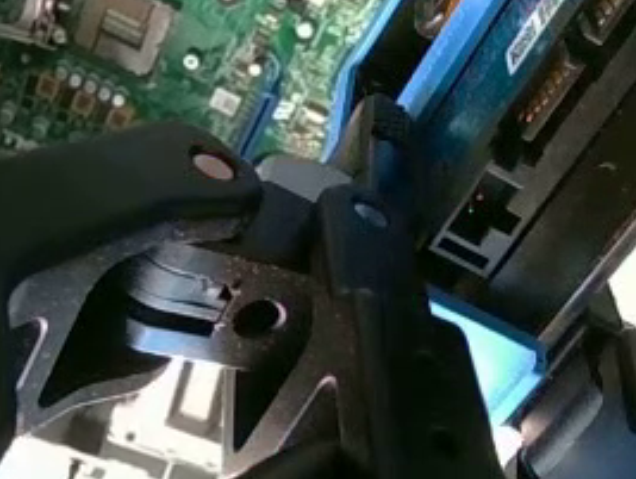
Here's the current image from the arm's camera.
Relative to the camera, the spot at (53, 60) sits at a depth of 47.2cm.
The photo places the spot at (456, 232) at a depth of 13.3cm.
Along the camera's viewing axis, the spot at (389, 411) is 8.2cm out.
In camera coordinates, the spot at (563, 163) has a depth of 12.5cm.
